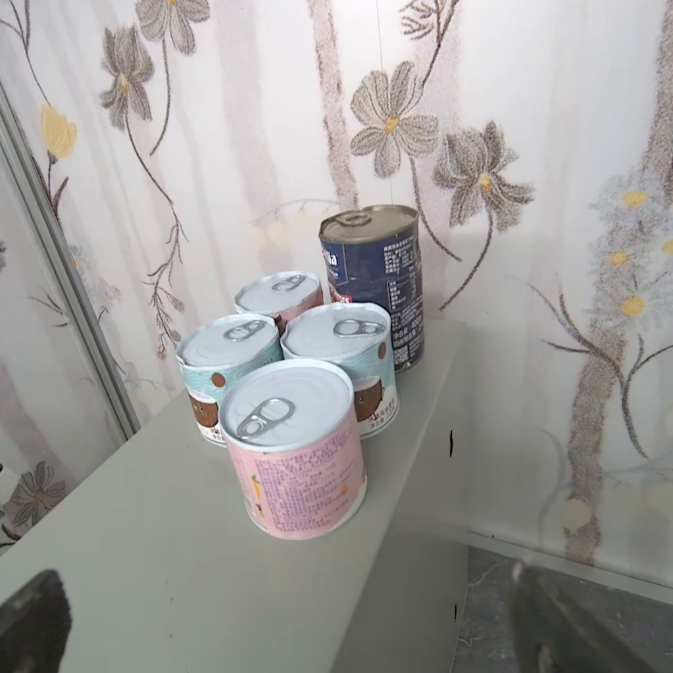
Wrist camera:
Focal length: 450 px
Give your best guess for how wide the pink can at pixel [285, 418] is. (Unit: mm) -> 67 millimetres
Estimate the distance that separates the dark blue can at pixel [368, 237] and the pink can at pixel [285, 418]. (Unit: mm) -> 135 millimetres
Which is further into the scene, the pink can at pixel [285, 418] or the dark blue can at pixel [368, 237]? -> the dark blue can
